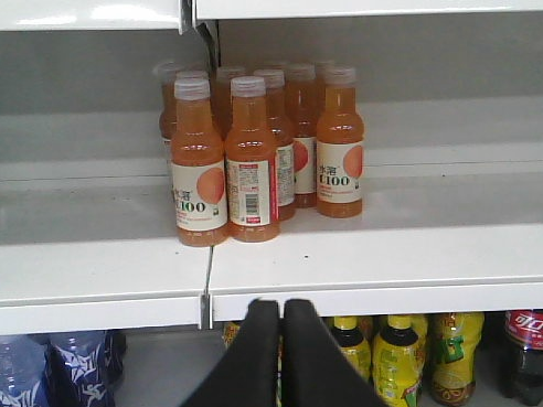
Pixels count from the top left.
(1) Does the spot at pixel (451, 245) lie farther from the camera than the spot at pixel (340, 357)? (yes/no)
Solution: Yes
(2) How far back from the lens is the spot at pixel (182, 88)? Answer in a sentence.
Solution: From where the picture was taken, the spot at pixel (182, 88) is about 611 mm away.
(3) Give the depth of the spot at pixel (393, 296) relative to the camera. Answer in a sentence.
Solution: From the viewpoint of this photo, the spot at pixel (393, 296) is 572 mm away.
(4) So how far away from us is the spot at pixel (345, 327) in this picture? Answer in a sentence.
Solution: The spot at pixel (345, 327) sits 685 mm from the camera.
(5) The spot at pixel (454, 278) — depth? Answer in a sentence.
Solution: In this image, the depth of the spot at pixel (454, 278) is roughly 579 mm.
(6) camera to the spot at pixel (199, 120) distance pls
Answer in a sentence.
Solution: The distance from the camera to the spot at pixel (199, 120) comes out to 622 mm.
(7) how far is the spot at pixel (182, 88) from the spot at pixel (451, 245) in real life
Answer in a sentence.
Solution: Measured in 3D, the distance from the spot at pixel (451, 245) to the spot at pixel (182, 88) is 365 mm.
